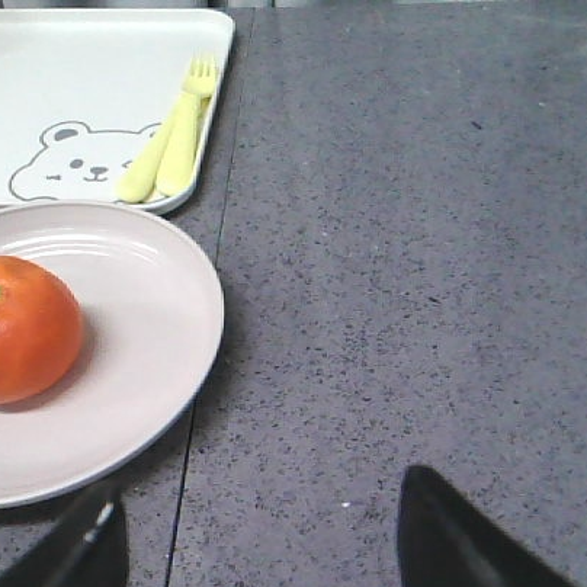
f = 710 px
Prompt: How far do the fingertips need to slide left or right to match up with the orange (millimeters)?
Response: Left by 118 mm

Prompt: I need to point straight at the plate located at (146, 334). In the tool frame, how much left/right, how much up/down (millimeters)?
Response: Left by 60 mm and down by 61 mm

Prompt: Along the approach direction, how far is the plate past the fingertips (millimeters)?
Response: Approx. 252 mm

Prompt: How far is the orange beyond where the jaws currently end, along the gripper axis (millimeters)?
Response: Approx. 211 mm

